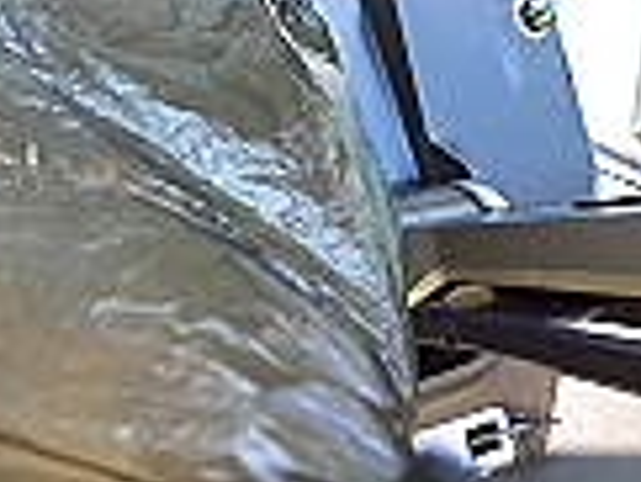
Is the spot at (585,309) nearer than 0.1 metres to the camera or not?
no
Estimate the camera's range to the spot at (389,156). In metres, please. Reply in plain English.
Relative to the camera, the spot at (389,156) sits at a depth of 0.52 metres.
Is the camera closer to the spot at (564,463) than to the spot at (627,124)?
yes
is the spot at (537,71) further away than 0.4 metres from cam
yes
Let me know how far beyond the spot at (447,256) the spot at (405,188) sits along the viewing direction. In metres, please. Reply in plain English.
The spot at (405,188) sits deeper in the scene than the spot at (447,256), by 0.25 metres.
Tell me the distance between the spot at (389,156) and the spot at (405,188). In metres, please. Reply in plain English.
A straight line from the spot at (389,156) to the spot at (405,188) would be 0.04 metres long.
